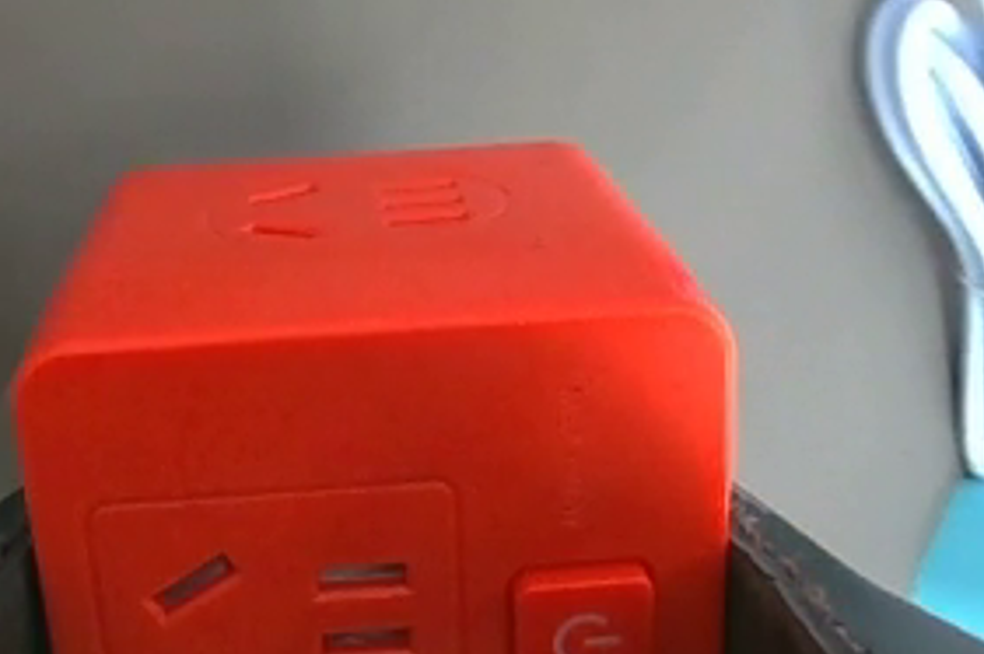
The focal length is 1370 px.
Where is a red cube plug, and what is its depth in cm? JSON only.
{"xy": [379, 421], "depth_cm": 11.2}
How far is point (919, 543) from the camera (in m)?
0.38
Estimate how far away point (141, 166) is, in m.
0.18
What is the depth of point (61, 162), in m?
0.17
